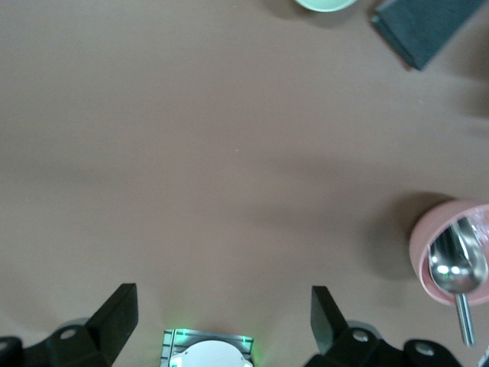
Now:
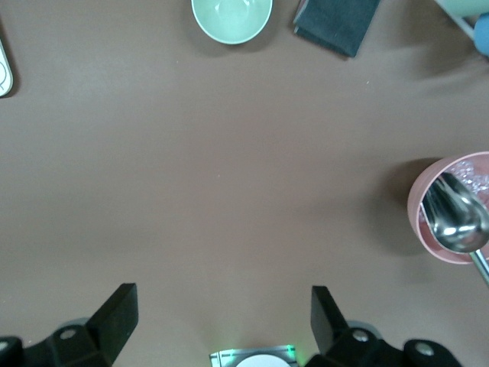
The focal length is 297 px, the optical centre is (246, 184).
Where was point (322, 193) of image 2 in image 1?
[335, 198]
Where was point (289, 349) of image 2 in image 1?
[245, 340]
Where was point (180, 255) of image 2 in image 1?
[167, 221]
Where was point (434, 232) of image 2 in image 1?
[430, 266]
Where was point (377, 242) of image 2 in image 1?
[367, 260]
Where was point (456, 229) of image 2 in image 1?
[450, 269]
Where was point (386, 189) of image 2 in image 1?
[395, 212]
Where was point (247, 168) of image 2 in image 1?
[269, 150]
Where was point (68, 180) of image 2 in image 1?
[60, 100]
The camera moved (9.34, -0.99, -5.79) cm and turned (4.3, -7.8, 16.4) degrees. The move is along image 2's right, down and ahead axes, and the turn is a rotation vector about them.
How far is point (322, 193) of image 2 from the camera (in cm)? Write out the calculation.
Match in image 1: (335, 198)
Lens distortion: small
Corrected for the turn = (335, 198) rotated by (-4.3, 7.8, -16.4) degrees = (385, 188)
Shift in x = 385 - 322 = 63 px
Pixels from centre = 385 - 246 = 139 px
Depth = (focal length * move right - pixels from centre * move ahead) / shift = (297 * 9.34 - 139 * (-5.79)) / 63 = (2773.98 - (-804.81)) / 63 = 3578.79 / 63 = 56.8 cm
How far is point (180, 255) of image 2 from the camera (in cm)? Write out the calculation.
Match in image 1: (167, 221)
Lens distortion: small
Corrected for the turn = (167, 221) rotated by (-4.3, 7.8, -16.4) degrees = (224, 257)
Shift in x = 224 - 180 = 44 px
Pixels from centre = 224 - 246 = -22 px
Depth = (focal length * move right - pixels from centre * move ahead) / shift = (297 * 9.34 - (-22) * (-5.79)) / 44 = (2773.98 - 127.38) / 44 = 2646.6 / 44 = 60.1 cm
